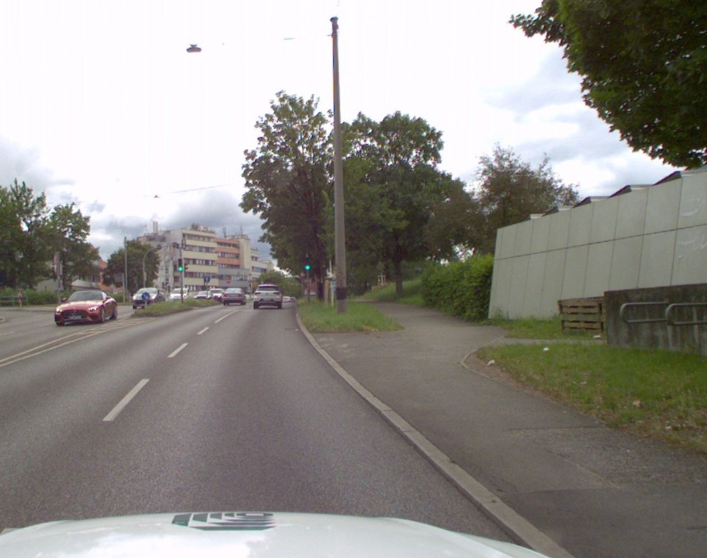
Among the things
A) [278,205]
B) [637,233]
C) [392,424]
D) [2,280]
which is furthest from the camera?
[2,280]

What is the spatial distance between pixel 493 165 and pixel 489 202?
6.45 feet

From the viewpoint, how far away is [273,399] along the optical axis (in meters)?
8.03

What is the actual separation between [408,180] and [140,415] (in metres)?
36.8

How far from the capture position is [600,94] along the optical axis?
6.28 meters

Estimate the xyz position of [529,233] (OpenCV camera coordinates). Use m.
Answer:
(5.08, -1.40, 20.87)

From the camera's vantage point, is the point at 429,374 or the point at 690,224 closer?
the point at 429,374

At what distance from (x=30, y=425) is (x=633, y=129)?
22.2 feet

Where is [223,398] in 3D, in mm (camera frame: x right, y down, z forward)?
(-1759, 1560, 7966)

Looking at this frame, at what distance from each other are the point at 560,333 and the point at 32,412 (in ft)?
38.4

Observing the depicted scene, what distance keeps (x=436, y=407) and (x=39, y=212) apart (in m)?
70.5

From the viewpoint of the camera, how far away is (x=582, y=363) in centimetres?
986

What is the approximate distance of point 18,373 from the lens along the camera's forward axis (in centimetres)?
956

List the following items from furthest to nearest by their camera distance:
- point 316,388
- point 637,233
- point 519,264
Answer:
point 519,264 → point 637,233 → point 316,388

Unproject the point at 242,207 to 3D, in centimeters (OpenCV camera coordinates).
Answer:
(-606, -372, 3226)

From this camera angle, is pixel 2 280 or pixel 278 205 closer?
pixel 278 205

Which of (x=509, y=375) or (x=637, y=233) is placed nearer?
(x=509, y=375)

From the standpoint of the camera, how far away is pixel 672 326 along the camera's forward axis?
1079 cm

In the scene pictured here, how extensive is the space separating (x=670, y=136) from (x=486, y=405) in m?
3.27

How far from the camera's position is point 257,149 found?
3236 centimetres

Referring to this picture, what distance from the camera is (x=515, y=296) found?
833 inches

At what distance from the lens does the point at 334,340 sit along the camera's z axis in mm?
16248

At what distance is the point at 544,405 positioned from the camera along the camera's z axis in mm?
7569
